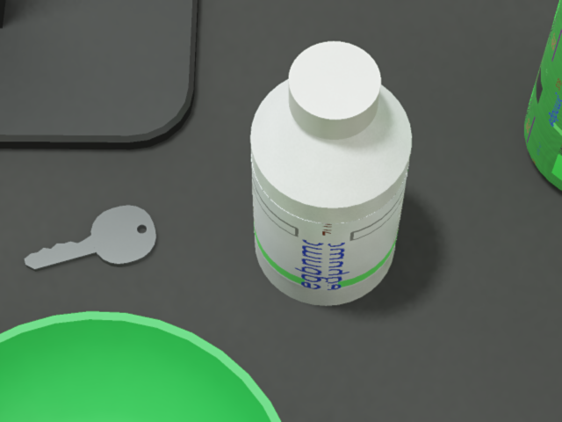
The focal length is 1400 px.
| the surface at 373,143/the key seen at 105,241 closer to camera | The surface at 373,143. |
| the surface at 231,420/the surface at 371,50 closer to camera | The surface at 231,420. |
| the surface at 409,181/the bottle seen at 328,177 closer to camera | The bottle seen at 328,177. |
